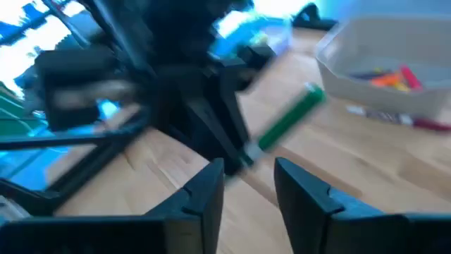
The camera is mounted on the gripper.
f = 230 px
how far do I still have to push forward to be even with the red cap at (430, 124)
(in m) 0.206 m
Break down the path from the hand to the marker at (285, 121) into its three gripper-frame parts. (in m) 0.018 m right / 0.018 m up / 0.014 m forward
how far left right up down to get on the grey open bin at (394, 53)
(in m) 0.284 m right / 0.037 m up
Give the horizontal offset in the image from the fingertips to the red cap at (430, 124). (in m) 0.271 m right
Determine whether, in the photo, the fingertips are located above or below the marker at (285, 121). below
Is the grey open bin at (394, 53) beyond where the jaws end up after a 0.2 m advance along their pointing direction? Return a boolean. true
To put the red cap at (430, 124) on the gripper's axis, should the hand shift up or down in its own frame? down
